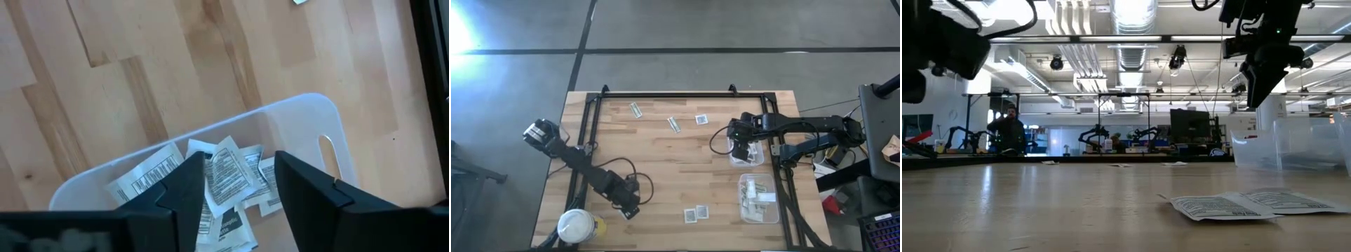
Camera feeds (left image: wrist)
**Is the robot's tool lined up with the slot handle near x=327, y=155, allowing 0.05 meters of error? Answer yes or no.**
No

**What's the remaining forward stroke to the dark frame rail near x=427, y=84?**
The dark frame rail near x=427, y=84: 7.3 inches.

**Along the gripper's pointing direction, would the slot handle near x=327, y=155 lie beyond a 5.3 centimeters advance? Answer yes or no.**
Yes

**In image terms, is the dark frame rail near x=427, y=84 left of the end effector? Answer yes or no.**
No

